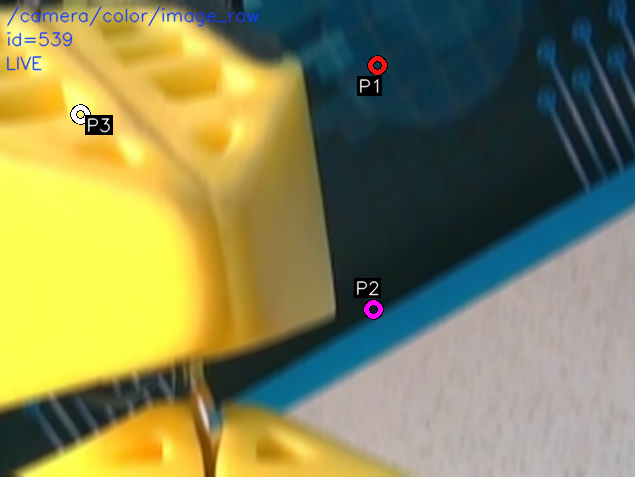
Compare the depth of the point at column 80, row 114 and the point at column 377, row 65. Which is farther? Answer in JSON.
{"estimate": "point at column 377, row 65"}
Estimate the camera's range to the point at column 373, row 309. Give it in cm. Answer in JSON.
{"estimate_cm": 80.9}
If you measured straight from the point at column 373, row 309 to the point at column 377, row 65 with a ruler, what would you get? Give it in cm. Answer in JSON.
{"estimate_cm": 22.8}
